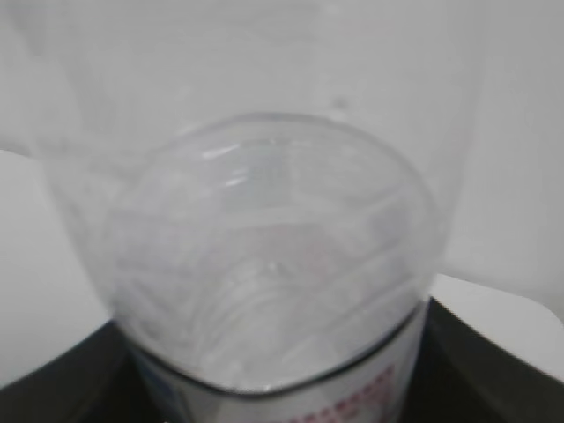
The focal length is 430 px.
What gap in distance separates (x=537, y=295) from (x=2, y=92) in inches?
23.24

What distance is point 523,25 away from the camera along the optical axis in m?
0.333

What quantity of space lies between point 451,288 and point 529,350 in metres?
0.082

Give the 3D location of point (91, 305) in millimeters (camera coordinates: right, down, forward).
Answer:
(-145, 83, 328)

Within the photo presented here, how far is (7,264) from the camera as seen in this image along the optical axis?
34.8 cm

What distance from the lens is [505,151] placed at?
1.267 feet

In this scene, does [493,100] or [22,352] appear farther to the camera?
[493,100]

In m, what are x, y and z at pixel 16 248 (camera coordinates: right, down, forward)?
(-0.225, 0.045, 0.366)

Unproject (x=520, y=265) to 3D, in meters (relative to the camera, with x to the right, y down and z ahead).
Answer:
(0.235, 0.070, 0.434)

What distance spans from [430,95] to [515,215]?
0.482 ft

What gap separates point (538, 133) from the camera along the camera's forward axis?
1.225ft

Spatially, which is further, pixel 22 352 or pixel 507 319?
pixel 507 319

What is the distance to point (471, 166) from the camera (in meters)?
0.398

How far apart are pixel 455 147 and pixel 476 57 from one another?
79mm

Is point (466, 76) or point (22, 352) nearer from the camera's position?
point (22, 352)

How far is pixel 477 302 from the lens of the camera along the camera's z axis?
1.362 ft

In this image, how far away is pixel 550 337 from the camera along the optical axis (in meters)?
0.389

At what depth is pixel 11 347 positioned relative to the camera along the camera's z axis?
285 millimetres

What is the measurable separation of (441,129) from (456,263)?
152 millimetres

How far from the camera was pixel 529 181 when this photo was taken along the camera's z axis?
1.294 feet

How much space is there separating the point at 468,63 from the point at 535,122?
8.1 cm
